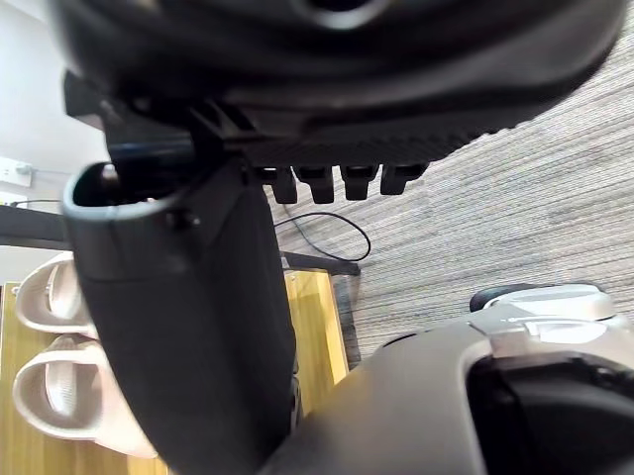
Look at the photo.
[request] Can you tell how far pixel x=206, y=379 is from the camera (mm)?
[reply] Around 51 millimeters.
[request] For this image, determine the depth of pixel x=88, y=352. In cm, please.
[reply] I'd say 28.6 centimeters.
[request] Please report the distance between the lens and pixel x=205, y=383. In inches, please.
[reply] The depth is 2.0 inches.
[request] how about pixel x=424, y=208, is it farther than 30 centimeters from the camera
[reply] yes
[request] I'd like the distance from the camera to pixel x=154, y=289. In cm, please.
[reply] I'd estimate 4.4 centimeters.
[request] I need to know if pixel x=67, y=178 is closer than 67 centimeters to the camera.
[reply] no
